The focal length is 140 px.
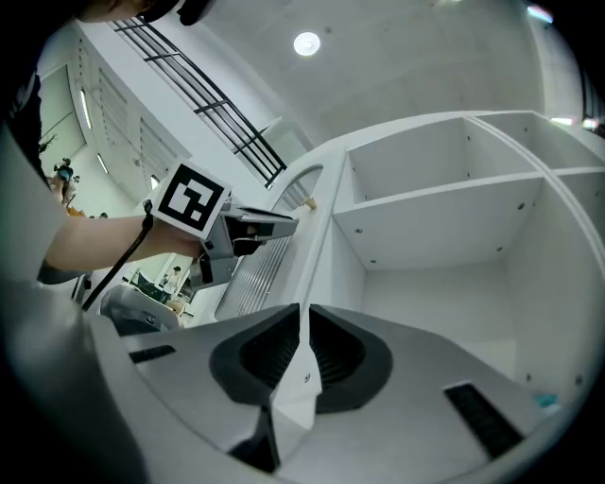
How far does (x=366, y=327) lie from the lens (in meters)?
0.069

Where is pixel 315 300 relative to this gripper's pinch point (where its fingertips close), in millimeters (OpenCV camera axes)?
(22, 37, 89)

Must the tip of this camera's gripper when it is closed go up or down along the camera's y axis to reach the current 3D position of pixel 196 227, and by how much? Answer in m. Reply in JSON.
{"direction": "up", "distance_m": 0.063}

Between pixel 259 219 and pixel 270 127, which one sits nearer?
pixel 259 219

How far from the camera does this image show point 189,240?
0.144 meters

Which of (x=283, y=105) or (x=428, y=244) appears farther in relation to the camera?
(x=283, y=105)

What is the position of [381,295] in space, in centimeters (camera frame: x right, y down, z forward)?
(20.2, 15.3, 33.6)

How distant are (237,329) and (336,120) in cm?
510.5

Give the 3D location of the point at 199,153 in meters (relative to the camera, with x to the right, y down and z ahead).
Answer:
(-1.208, -0.967, 1.291)

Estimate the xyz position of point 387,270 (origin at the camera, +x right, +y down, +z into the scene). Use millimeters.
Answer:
(232, 94, 365)

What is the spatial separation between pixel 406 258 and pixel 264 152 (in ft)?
9.078

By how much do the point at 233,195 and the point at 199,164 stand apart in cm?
53.5

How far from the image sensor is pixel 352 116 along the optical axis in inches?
131.92

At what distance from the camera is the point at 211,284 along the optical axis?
173 mm

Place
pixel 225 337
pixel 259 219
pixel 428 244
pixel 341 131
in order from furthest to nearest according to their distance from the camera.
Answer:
pixel 341 131
pixel 428 244
pixel 259 219
pixel 225 337

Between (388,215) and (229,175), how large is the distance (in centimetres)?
187.2

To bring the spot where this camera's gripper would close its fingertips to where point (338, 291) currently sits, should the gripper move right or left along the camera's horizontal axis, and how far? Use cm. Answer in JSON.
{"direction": "right", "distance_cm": 7.0}

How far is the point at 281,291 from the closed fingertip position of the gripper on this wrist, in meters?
0.106

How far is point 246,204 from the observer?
1.734m

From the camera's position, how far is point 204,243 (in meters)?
0.139

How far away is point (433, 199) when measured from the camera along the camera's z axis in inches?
6.65

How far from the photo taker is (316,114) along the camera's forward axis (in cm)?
344.4

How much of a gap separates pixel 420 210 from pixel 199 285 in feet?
1.141

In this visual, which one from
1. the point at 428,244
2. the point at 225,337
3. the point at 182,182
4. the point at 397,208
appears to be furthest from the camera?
the point at 428,244

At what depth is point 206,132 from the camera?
1.329m

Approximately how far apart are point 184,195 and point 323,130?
502.7 centimetres

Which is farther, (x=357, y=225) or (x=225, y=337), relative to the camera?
(x=357, y=225)
